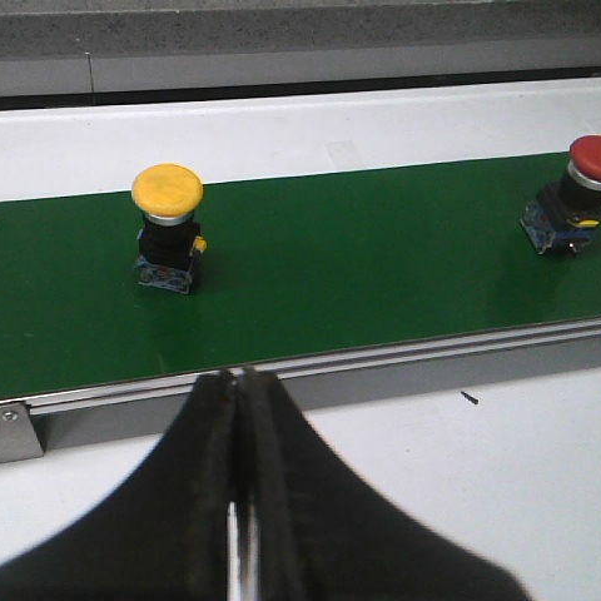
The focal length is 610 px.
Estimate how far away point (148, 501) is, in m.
0.073
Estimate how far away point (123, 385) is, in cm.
33.2
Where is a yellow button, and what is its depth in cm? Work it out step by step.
Location: (165, 190)
Edge pixels: (132, 190), (202, 190)
Size in pixels = 202 - 132 = 70 px
Physical size ≈ 3.6 cm
Distance from the camera = focal length * physical size / size in pixels = 610 * 3.6 / 70 = 31.4 cm
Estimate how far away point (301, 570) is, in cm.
6.3
